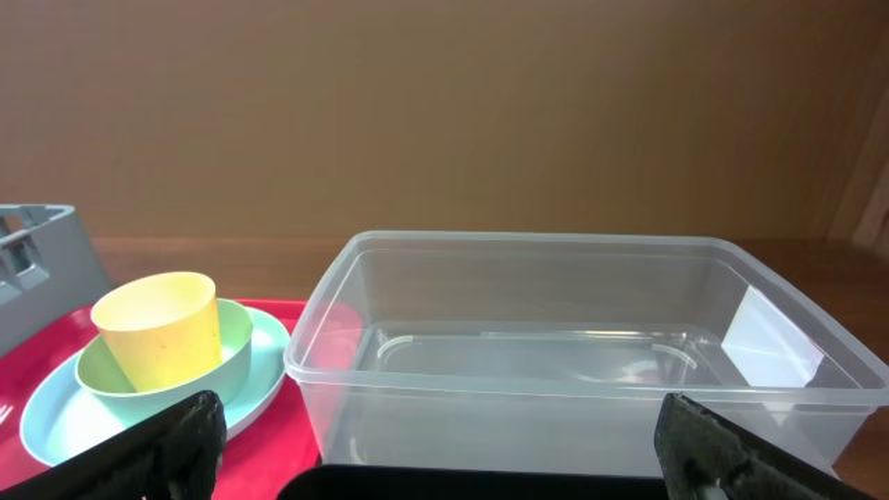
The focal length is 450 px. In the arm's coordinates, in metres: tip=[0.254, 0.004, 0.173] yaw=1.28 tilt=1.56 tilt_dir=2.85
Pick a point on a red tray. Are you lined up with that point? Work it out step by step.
Red tray: pixel (272, 450)
Spot straight below the gripper: below the picture
Offset right in the picture ≈ -0.117 m
Offset up in the picture ≈ 0.148 m
Picture right, in the arm's axes = (cos(yaw), sin(yaw)) = (cos(1.28), sin(1.28)) = (0.287, 0.958)
Picture up, in the arm's axes = (-sin(yaw), cos(yaw)) = (-0.958, 0.287)
Move = offset right × picture right + offset up × picture up = -0.117 × (0.287, 0.958) + 0.148 × (-0.958, 0.287) = (-0.175, -0.070) m
Goal = tip + move = (0.254, 0.004) + (-0.175, -0.070) = (0.079, -0.066) m
Length of the move = √((-0.175)² + (-0.070)²) = 0.188 m
Lined up (within 0.02 m)? 0.188 ≥ 0.02, so no
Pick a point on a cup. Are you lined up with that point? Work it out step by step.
Cup: pixel (164, 328)
Spot straight below the gripper: below the picture
Offset right in the picture ≈ -0.181 m
Offset up in the picture ≈ 0.168 m
Picture right, in the arm's axes = (cos(yaw), sin(yaw)) = (cos(1.28), sin(1.28)) = (0.287, 0.958)
Picture up, in the arm's axes = (-sin(yaw), cos(yaw)) = (-0.958, 0.287)
Move = offset right × picture right + offset up × picture up = -0.181 × (0.287, 0.958) + 0.168 × (-0.958, 0.287) = (-0.213, -0.125) m
Goal = tip + move = (0.254, 0.004) + (-0.213, -0.125) = (0.041, -0.121) m
Length of the move = √((-0.213)² + (-0.125)²) = 0.247 m
Lined up (within 0.02 m)? 0.247 ≥ 0.02, so no
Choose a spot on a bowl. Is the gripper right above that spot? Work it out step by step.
Bowl: pixel (134, 404)
Spot straight below the gripper: below the picture
Offset right in the picture ≈ -0.199 m
Offset up in the picture ≈ 0.146 m
Picture right, in the arm's axes = (cos(yaw), sin(yaw)) = (cos(1.28), sin(1.28)) = (0.287, 0.958)
Picture up, in the arm's axes = (-sin(yaw), cos(yaw)) = (-0.958, 0.287)
Move = offset right × picture right + offset up × picture up = -0.199 × (0.287, 0.958) + 0.146 × (-0.958, 0.287) = (-0.197, -0.149) m
Goal = tip + move = (0.254, 0.004) + (-0.197, -0.149) = (0.057, -0.145) m
Length of the move = √((-0.197)² + (-0.149)²) = 0.247 m
Lined up (within 0.02 m)? 0.247 ≥ 0.02, so no
